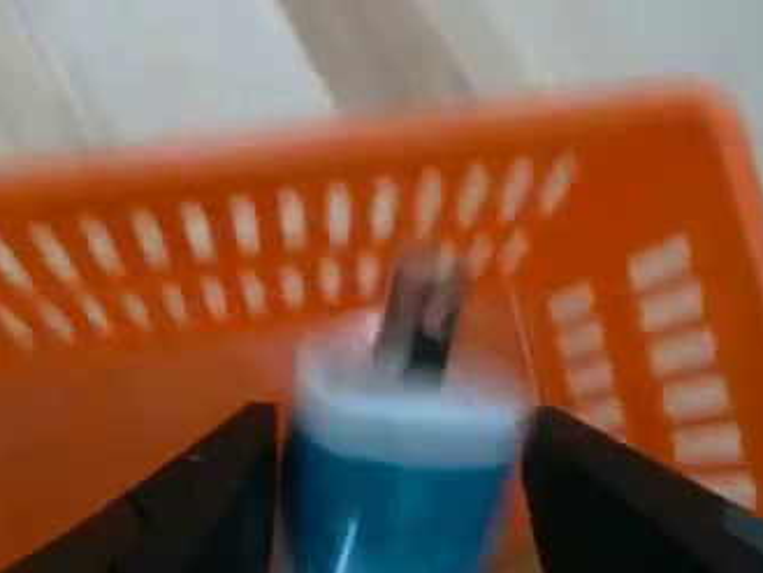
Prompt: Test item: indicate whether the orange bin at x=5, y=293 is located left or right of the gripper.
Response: Easy: left.

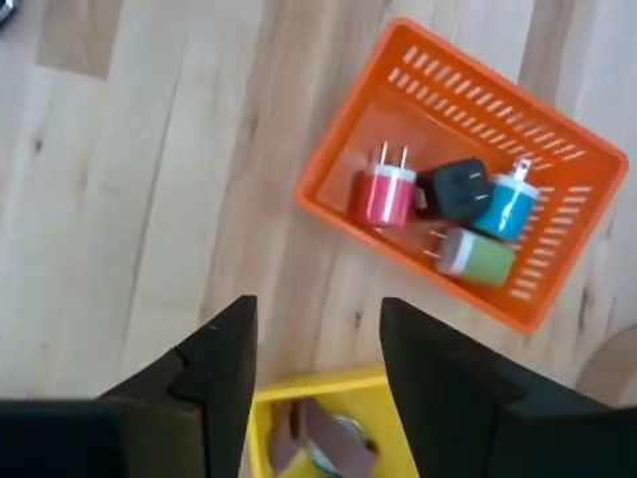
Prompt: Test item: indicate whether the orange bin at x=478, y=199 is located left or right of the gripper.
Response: Easy: right.

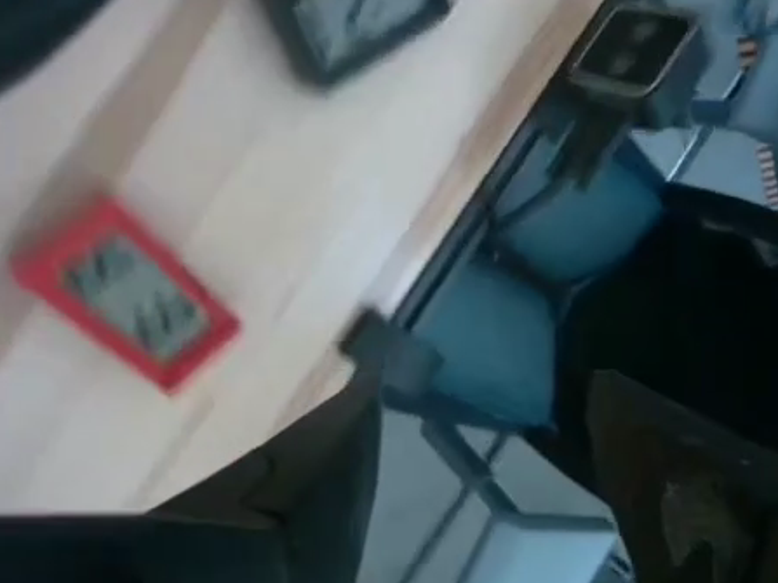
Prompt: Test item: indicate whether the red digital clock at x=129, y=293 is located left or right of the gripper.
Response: Easy: left.

